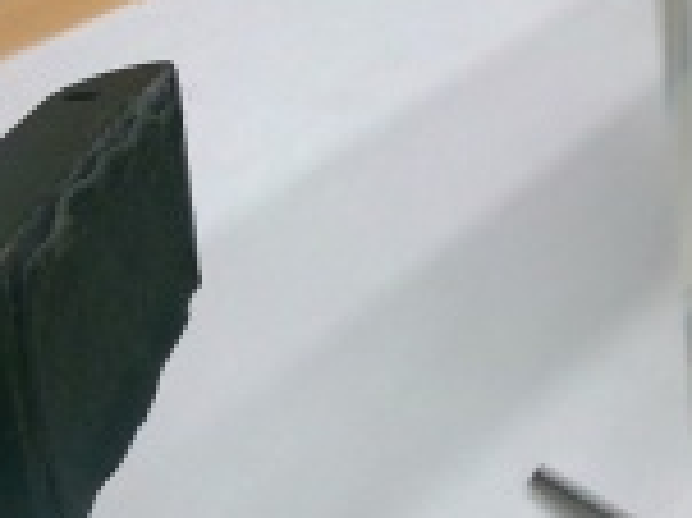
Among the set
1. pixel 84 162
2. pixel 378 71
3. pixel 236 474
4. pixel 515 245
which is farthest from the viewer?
pixel 378 71

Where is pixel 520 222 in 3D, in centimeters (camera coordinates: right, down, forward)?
(6.1, -1.3, 34.1)

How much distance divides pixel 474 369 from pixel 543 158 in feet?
0.343

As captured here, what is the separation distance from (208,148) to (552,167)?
0.131m

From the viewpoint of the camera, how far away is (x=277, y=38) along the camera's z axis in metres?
0.444

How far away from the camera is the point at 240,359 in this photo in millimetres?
308

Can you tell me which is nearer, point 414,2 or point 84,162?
point 84,162

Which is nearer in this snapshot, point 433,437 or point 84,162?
point 84,162

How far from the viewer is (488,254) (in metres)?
0.331

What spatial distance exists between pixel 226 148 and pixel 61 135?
0.979ft

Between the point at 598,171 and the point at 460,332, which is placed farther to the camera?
the point at 598,171

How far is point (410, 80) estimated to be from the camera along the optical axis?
1.348 feet

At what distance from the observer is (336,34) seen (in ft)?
1.451

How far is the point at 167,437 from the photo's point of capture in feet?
0.953

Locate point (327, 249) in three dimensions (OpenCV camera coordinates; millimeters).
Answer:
(-5, -4, 340)

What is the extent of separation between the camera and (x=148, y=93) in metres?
0.098

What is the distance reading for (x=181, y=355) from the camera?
31.2 centimetres

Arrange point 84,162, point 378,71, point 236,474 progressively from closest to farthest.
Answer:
point 84,162 < point 236,474 < point 378,71

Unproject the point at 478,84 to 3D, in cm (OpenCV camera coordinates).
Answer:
(5.6, -7.2, 40.5)

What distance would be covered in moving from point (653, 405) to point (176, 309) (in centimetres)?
20.8

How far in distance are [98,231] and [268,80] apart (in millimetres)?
341

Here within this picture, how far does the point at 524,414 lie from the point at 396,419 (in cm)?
3.6

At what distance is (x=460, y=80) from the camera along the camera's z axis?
1.338ft
